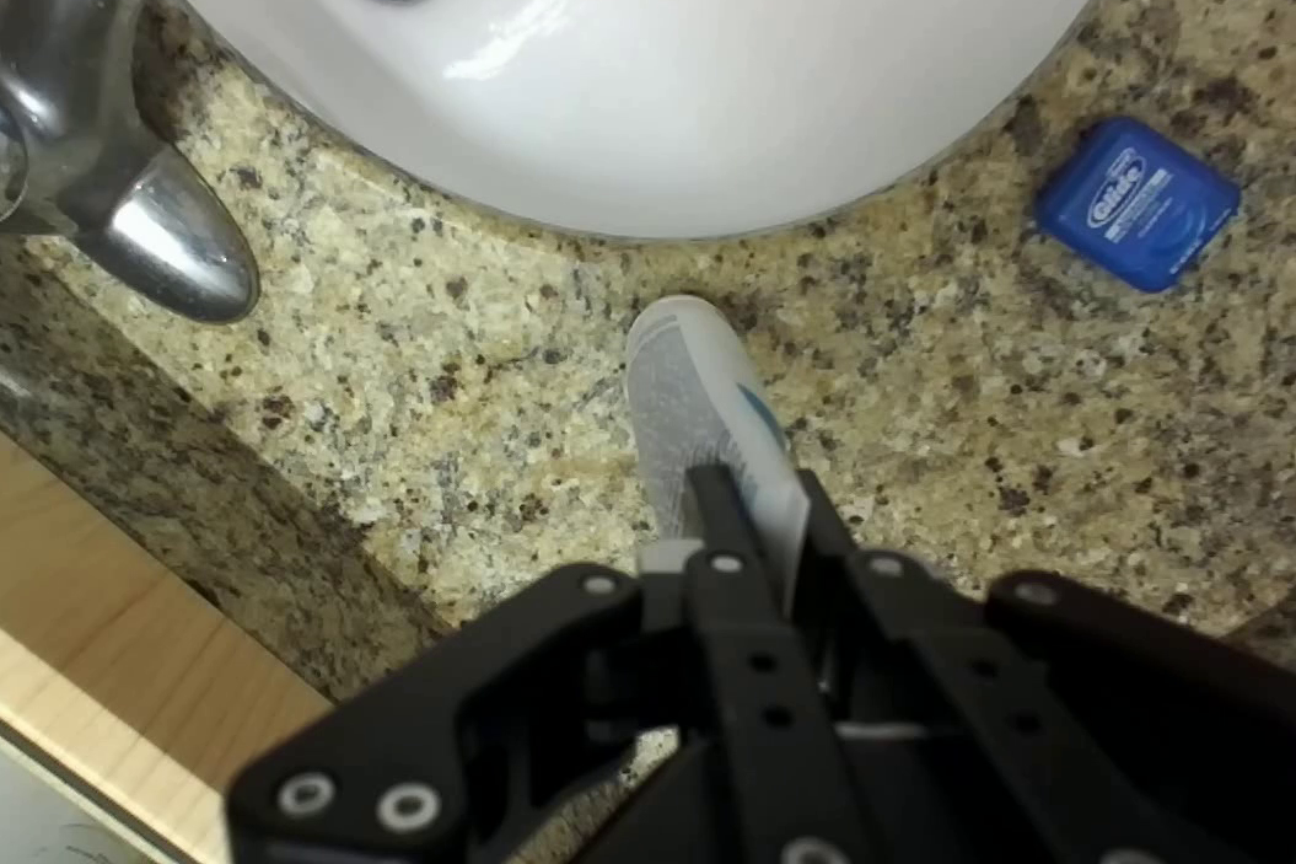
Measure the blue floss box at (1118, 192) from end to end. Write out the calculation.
Actual size ≈ 5.0 cm
Endpoints: (1071, 159), (1201, 250)
Apparent size = √((1201 − 1071)² + (250 − 159)²) = 159 px
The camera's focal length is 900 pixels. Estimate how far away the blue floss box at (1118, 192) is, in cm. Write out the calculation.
Distance from the camera = focal length × actual size / apparent size = 900 × 5.0 / 159 = 28.3 cm
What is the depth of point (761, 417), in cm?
17.2
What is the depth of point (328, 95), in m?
0.313
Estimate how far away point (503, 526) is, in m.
0.370
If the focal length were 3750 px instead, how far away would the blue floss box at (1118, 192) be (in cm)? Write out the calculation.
Distance from the camera = focal length × actual size / apparent size = 3750 × 5.0 / 159 = 117.9 cm
